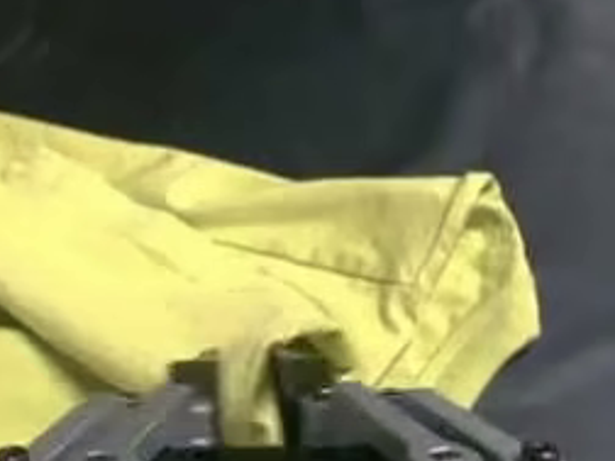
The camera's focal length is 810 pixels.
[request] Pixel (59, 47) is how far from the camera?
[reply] ~406 mm
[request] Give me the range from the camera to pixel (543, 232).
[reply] ~329 mm
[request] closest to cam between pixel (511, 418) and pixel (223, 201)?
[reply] pixel (511, 418)
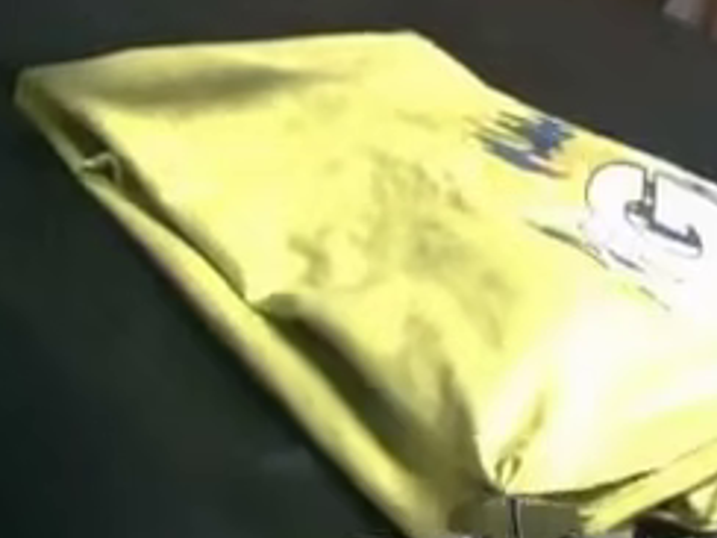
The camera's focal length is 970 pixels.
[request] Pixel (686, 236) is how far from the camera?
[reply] ~330 mm
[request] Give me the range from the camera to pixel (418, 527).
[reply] ~232 mm
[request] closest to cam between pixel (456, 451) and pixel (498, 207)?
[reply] pixel (456, 451)
